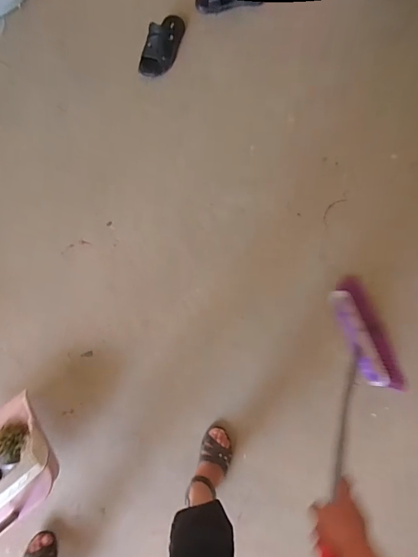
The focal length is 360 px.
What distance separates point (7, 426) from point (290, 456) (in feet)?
2.653

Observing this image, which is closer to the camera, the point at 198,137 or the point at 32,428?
the point at 32,428

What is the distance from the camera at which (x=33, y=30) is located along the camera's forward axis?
135.6cm

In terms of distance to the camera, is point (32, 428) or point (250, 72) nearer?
point (32, 428)

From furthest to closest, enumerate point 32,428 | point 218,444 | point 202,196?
1. point 202,196
2. point 218,444
3. point 32,428

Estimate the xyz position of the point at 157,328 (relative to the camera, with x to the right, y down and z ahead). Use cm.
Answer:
(-16.6, 16.2, 117.1)

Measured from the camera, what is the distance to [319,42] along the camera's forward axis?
4.278ft

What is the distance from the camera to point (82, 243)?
1202 millimetres

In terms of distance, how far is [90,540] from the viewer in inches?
41.35

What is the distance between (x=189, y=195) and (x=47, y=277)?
1.768 feet

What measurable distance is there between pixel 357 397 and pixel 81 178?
115.8cm

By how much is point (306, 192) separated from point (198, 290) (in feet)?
1.633

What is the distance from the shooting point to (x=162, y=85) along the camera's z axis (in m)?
1.299

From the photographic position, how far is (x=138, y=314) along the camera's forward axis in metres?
1.170

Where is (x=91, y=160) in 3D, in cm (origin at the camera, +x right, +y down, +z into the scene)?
(-41.5, -41.7, 127.5)

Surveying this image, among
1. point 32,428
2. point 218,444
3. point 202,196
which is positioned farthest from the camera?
point 202,196

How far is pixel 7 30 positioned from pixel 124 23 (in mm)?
441

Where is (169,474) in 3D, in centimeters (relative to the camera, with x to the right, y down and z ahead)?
(-12.2, 60.8, 111.6)

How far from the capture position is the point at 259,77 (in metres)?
1.288

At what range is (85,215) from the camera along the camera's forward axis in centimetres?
123.0

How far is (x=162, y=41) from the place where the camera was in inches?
49.40

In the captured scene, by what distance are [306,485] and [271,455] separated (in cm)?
12.8
